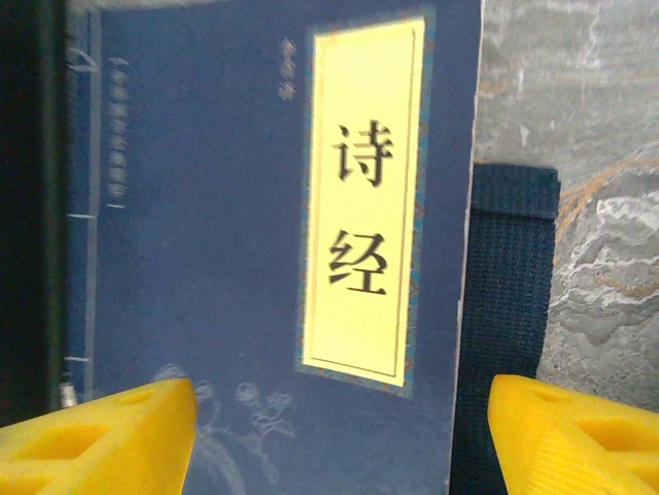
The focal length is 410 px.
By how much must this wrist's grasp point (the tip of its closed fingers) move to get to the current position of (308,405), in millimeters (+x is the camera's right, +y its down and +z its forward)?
(-9, 11, 26)

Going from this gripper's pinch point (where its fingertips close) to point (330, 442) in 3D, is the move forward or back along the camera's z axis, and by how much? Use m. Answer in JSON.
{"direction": "forward", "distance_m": 0.023}

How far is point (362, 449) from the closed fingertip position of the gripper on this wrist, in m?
0.029

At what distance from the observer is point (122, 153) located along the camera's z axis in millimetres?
132

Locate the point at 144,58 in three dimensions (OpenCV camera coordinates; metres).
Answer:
(-0.061, -0.061, 0.128)

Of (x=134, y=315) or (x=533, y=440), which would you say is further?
(x=134, y=315)

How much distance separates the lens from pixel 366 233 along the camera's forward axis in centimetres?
10.7

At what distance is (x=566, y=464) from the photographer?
6.3 centimetres

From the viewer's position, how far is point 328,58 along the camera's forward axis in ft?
0.357

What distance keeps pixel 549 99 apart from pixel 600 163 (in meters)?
0.023

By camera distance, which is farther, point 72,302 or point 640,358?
point 72,302

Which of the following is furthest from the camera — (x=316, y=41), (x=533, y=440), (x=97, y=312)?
(x=97, y=312)

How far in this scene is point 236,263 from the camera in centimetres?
12.3

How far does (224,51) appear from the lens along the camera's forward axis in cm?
12.0

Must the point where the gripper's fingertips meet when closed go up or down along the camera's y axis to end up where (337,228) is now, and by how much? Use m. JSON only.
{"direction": "up", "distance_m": 0.040}

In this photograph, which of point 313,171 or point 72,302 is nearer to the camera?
point 313,171

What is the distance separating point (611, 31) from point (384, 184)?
0.080 metres

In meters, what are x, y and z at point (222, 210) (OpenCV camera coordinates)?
(-0.034, -0.011, 0.124)

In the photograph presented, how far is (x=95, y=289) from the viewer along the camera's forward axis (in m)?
0.137

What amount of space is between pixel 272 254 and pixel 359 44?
0.203ft

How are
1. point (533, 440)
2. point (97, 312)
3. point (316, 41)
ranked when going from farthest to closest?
point (97, 312) > point (316, 41) > point (533, 440)

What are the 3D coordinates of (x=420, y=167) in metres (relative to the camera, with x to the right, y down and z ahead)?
(0.021, -0.020, 0.099)

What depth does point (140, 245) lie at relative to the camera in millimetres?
132

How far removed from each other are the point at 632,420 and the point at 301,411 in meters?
0.082

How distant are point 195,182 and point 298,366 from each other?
65 mm

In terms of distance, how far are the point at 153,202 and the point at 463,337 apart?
0.342 feet

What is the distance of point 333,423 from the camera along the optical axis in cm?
11.6
